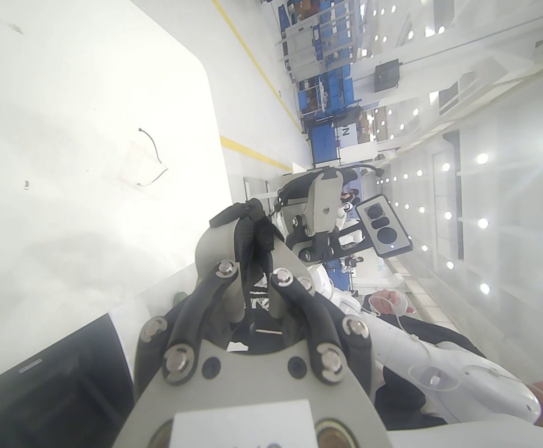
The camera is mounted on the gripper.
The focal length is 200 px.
Input: distance from camera to the spot at <456, 66>? No need to be exact. Use a full sentence.
Output: From the viewpoint of this photo, the spot at <456, 66> is 4.3 m away.
Input: How far back is the spot at <369, 69> relative to the spot at <258, 186>, as seen by the camera? No need to be exact. Use a full sentence.
Output: The additional distance from the camera to the spot at <369, 69>, beyond the spot at <258, 186>, is 2.1 m.
Input: So how far away from us is the spot at <389, 172> in this picture? No need to be exact. Use a full sentence.
Output: The photo places the spot at <389, 172> at a depth of 6.8 m.
Input: Distance of the spot at <155, 9> from the lens? No need to be exact. Use a full sentence.
Output: The distance between the lens and the spot at <155, 9> is 1.4 m.
Input: Is the separation between the spot at <202, 330> and the camera under 0.11 m? Write 1 for yes and 0 for no.
Output: 1
Input: Less than 0.05 m from the camera: is that where the spot at <324, 337> is? Write 1 for yes and 0 for no.
Output: 0
Input: How distant is the spot at <155, 9> from the spot at <389, 172>? No need to be exact. Use a full sentence.
Output: The distance from the spot at <389, 172> to the spot at <155, 9> is 7.1 m.
